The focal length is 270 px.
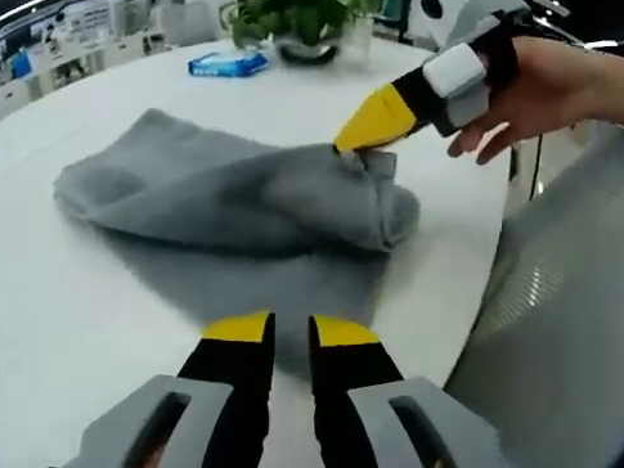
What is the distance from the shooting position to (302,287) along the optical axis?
0.559ft

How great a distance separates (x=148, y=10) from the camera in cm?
191.8

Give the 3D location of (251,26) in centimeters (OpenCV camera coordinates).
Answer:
(-13.6, -49.6, 50.6)

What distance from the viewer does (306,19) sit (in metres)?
0.453

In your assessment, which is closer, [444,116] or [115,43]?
[444,116]

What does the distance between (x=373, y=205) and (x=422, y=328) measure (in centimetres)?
8.7

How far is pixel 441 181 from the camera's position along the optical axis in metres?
0.277

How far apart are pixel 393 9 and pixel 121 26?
2.801 metres

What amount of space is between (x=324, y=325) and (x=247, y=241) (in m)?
0.093

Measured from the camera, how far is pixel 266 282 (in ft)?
0.565

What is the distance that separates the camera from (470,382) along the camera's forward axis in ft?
0.433

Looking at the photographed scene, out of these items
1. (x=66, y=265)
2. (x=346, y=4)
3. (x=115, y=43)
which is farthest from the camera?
(x=115, y=43)

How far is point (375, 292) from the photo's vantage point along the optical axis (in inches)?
7.00

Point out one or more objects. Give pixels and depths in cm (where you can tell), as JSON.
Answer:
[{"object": "potted green plant", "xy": [301, 5], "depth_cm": 44.1}, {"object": "round white table", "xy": [5, 315]}, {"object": "blue tissue pack", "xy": [228, 64], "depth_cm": 47.6}, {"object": "soft grey terry towel", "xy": [237, 201], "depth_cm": 17.1}]

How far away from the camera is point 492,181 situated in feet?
0.964

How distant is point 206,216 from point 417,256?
0.158 meters

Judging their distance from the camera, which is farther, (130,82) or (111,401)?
(130,82)

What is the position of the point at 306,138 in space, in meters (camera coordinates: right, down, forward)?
(-0.005, -0.115, 0.316)
